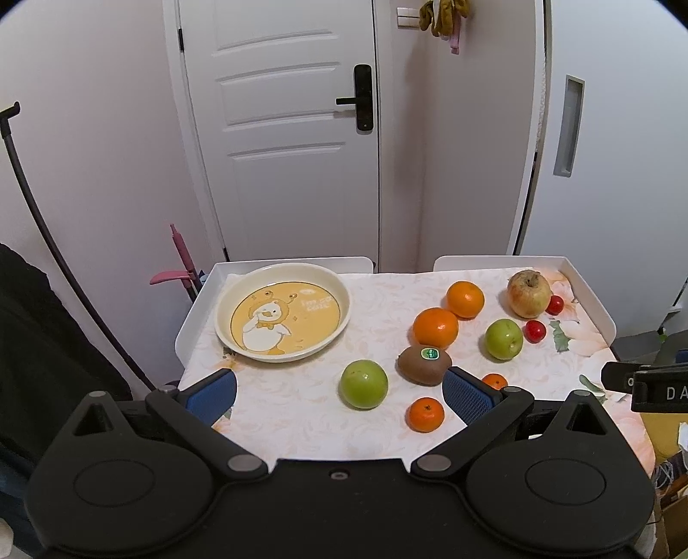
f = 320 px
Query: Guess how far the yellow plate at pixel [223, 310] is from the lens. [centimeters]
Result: 45.9
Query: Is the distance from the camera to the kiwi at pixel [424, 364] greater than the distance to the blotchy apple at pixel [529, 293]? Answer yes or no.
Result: No
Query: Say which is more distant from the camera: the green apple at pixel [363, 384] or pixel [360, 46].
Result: pixel [360, 46]
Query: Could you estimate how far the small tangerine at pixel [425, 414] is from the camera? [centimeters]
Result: 31.7
